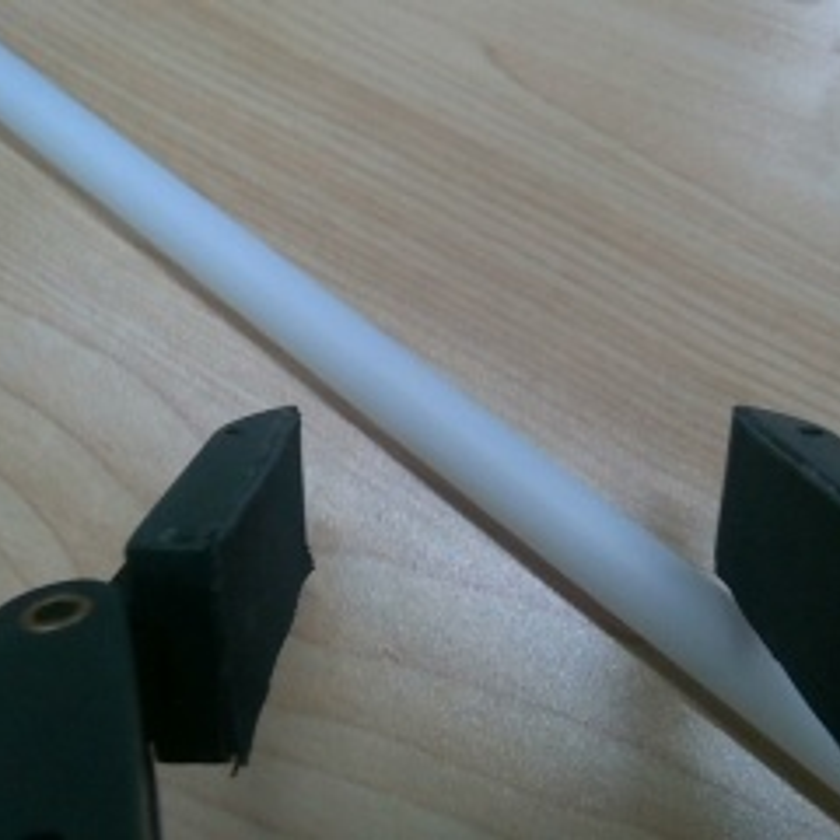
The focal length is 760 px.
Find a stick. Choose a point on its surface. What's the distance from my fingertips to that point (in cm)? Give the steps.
Where the fingertips would meet: pixel (506, 463), depth ≈ 11.2 cm
Stick: pixel (372, 369), depth ≈ 12.2 cm
Forward = object depth − fingertip depth = 12.2 − 11.2 = 1.0 cm
Right of the fingertips ≈ -2.1 cm
Down from the fingertips ≈ -1.5 cm
Total distance = √(forward² + right² + down²) = √(1.0² + (-2.1)² + (-1.5)²) = 2.8 cm
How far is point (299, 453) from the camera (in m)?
0.092
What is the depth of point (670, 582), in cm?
10.6
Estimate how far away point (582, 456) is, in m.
0.123
